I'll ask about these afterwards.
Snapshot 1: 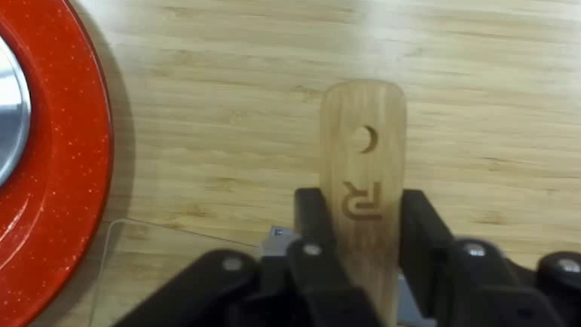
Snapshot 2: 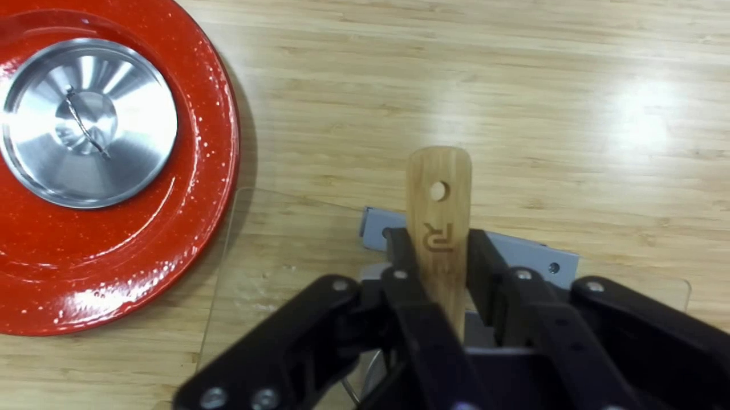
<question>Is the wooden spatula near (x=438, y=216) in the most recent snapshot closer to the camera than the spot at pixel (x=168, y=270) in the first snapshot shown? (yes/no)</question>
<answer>Yes</answer>
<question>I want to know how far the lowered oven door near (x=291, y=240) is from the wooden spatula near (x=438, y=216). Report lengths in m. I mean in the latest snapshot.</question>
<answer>0.170 metres</answer>
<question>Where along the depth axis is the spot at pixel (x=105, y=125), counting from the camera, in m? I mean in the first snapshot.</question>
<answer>0.285 metres</answer>
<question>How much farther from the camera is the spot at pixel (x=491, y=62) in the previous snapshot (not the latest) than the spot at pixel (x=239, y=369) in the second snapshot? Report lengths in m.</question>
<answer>0.240 metres</answer>
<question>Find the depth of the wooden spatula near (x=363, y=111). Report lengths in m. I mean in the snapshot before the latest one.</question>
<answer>0.155 metres</answer>
